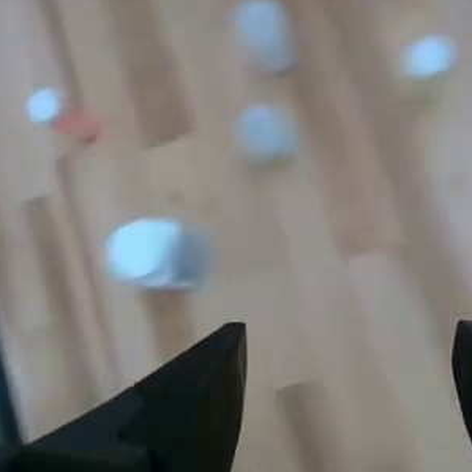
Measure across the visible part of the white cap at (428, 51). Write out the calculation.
True size ≈ 2.7 cm
Edge pixels: (426, 37), (432, 76)
Apparent size = √((432 - 426)² + (76 - 37)²) = 39 px
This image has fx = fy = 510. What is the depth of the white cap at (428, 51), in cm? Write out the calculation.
Depth = focal length × true size / apparent size = 510 × 2.7 / 39 = 35.3 cm
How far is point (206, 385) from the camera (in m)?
0.076
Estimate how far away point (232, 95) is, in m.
0.430
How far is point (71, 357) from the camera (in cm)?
44.1
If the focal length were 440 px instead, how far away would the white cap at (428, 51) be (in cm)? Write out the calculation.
Depth = focal length × true size / apparent size = 440 × 2.7 / 39 = 30.5 cm
